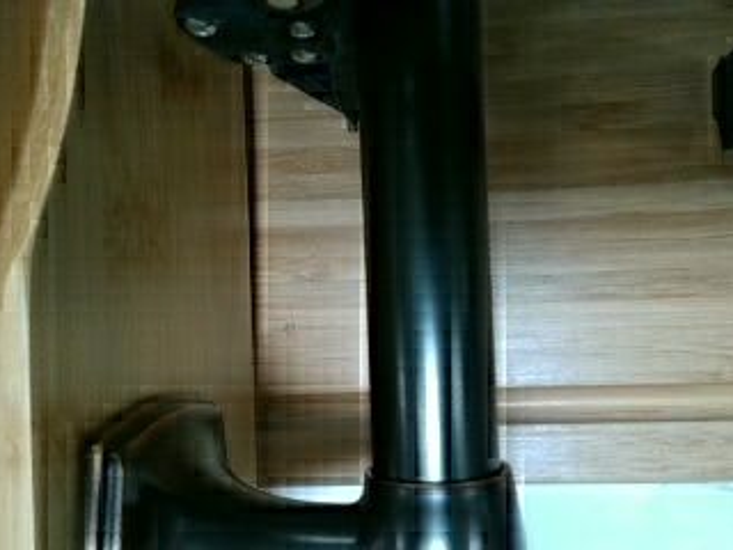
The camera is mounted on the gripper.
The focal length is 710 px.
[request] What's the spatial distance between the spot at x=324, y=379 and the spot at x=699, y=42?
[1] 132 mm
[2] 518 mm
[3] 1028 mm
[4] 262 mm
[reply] [1] 132 mm
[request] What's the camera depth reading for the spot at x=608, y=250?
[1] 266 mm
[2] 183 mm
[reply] [2] 183 mm
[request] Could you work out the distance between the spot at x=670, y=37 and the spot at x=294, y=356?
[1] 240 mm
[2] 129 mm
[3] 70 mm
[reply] [2] 129 mm
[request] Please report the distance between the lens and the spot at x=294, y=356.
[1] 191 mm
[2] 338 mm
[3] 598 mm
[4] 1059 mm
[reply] [1] 191 mm
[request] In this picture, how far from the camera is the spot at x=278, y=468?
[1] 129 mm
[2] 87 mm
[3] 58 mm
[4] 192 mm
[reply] [4] 192 mm
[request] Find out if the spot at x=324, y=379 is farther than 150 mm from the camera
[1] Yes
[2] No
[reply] [1] Yes
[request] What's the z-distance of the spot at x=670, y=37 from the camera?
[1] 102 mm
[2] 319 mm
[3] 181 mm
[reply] [3] 181 mm
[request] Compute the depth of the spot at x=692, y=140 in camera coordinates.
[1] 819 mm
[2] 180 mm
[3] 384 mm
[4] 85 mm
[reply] [2] 180 mm
